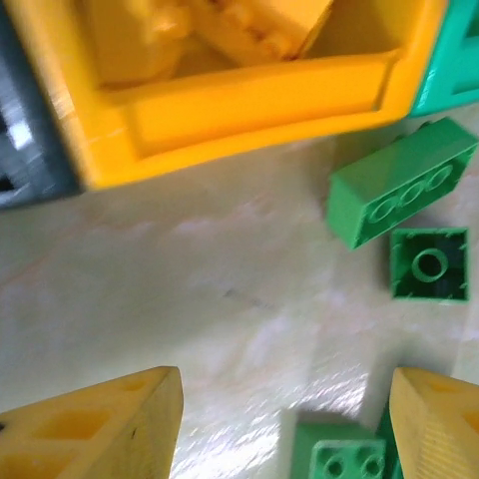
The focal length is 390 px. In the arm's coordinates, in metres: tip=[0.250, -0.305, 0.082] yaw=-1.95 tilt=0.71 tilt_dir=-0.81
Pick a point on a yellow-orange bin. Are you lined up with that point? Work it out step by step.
Yellow-orange bin: at (129, 134)
Going straight down, the gripper lands at: (229, 331)
Error right in the picture ~ -0.040 m
Error up in the picture ~ 0.059 m
Picture right, in the arm's axes = (cos(yaw), sin(yaw)) = (cos(-1.95), sin(-1.95)) = (-0.370, -0.929)
Picture up, in the arm's axes = (-sin(yaw), cos(yaw)) = (0.929, -0.370)
Move = error right * picture right + error up * picture up = -0.040 * (-0.370, -0.929) + 0.059 * (0.929, -0.370) = (0.070, 0.015) m
New position = tip + move = (0.250, -0.305) + (0.070, 0.015) = (0.320, -0.290) m
Length of the move = sqrt(0.070**2 + 0.015**2) = 0.072 m
Lined up (within 0.02 m)? 0.072 >= 0.02, so no
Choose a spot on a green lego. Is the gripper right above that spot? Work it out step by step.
Green lego: at (379, 190)
Going straight down, the gripper lands at: (229, 331)
Error right in the picture ~ 0.046 m
Error up in the picture ~ 0.054 m
Picture right, in the arm's axes = (cos(yaw), sin(yaw)) = (cos(-1.95), sin(-1.95)) = (-0.370, -0.929)
Picture up, in the arm's axes = (-sin(yaw), cos(yaw)) = (0.929, -0.370)
Move = error right * picture right + error up * picture up = 0.046 * (-0.370, -0.929) + 0.054 * (0.929, -0.370) = (0.033, -0.063) m
New position = tip + move = (0.250, -0.305) + (0.033, -0.063) = (0.283, -0.368) m
Length of the move = sqrt(0.033**2 + (-0.063)**2) = 0.071 m
Lined up (within 0.02 m)? 0.071 >= 0.02, so no
